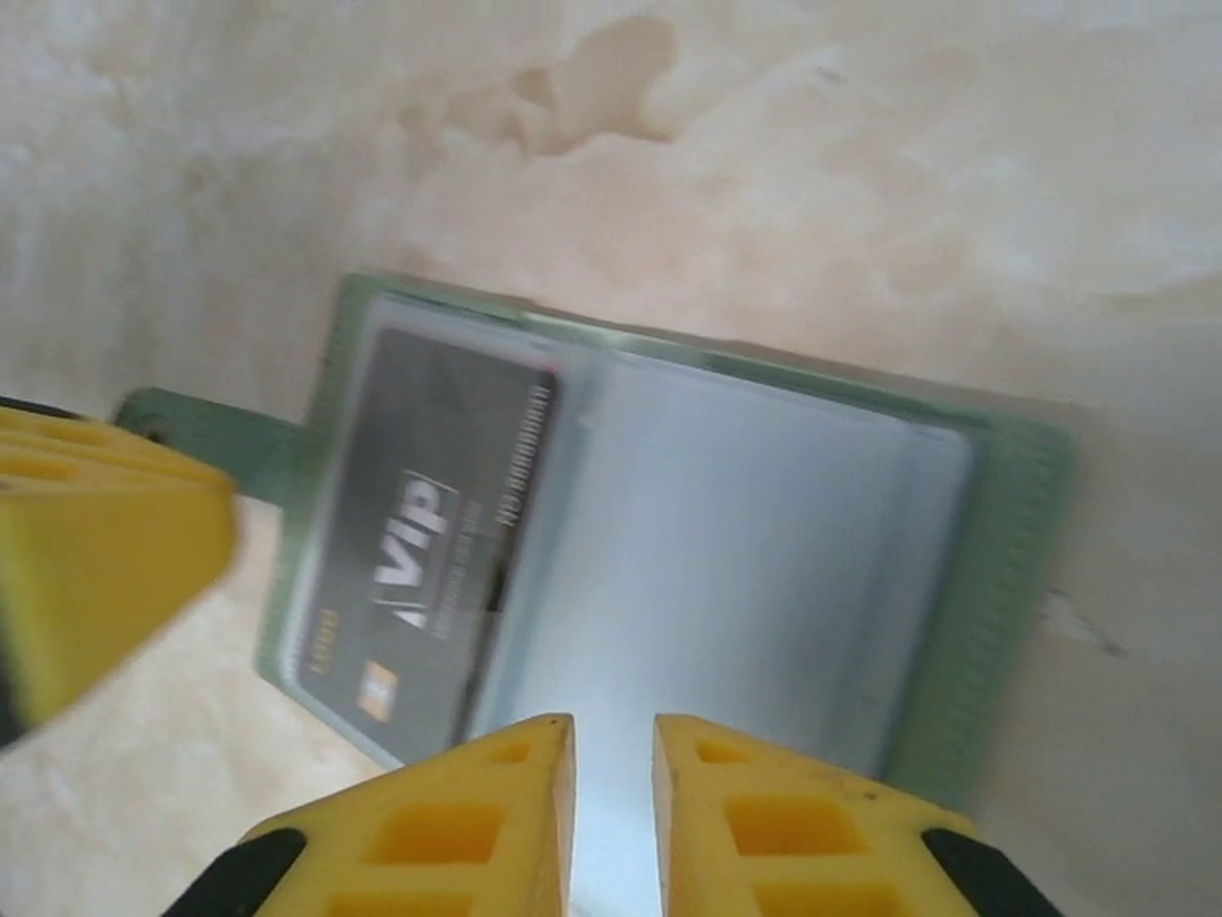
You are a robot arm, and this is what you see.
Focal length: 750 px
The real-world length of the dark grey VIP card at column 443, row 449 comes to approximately 3.4 in.
